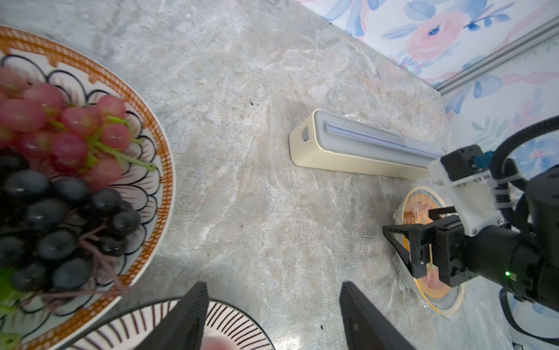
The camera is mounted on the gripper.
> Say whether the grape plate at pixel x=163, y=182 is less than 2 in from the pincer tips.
No
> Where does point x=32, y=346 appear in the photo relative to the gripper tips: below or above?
Below
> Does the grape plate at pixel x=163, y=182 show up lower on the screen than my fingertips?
No
